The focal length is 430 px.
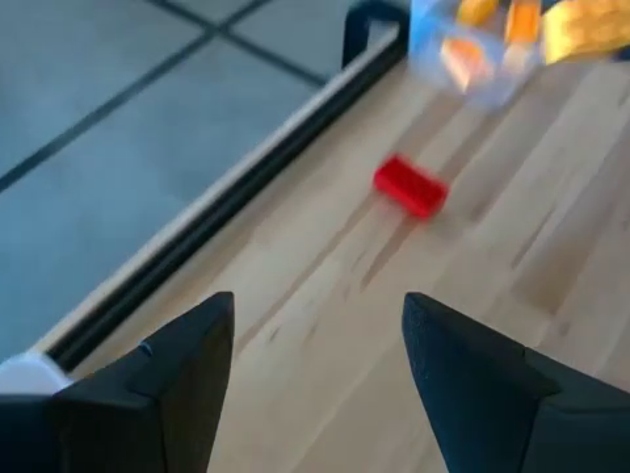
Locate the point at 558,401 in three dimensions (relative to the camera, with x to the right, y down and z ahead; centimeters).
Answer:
(3.4, 2.3, 6.1)

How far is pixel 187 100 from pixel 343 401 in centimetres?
169.6

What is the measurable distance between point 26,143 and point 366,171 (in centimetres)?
174.9

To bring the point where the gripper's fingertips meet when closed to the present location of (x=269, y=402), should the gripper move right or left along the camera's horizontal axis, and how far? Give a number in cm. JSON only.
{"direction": "left", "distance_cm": 3.7}

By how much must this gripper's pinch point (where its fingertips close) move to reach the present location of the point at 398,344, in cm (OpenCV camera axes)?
(6.2, 6.4, 22.5)

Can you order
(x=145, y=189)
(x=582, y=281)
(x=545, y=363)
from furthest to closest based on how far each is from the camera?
(x=145, y=189) > (x=582, y=281) > (x=545, y=363)

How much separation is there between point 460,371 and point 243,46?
82.33 inches

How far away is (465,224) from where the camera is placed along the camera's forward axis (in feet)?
1.290

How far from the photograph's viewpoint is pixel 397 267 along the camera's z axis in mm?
370

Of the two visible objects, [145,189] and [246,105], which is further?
[246,105]

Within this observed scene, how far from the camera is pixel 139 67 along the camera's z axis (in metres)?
1.873

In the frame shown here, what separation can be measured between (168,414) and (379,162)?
0.396m

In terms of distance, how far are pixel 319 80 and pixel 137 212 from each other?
92.6 centimetres

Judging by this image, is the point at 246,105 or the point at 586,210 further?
the point at 246,105

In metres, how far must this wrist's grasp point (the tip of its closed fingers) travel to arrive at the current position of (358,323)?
0.241

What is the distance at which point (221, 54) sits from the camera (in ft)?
6.274

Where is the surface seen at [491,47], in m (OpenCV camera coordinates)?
(0.175, -0.188, 0.435)

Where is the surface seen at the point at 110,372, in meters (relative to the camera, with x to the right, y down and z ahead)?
(-0.031, 0.021, 0.063)

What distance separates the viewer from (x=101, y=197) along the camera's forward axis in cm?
150.1

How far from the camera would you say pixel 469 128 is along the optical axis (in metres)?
0.454

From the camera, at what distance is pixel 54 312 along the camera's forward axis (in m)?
1.270

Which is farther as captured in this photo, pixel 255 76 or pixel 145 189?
pixel 255 76

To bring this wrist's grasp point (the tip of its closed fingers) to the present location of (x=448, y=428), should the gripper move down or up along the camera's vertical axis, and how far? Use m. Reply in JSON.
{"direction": "down", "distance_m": 0.019}

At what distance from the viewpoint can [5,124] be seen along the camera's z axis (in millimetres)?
1700

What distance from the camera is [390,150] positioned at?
0.438 meters

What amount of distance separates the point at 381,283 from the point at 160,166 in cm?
140.3

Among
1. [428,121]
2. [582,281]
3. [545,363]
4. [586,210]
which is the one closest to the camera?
[545,363]
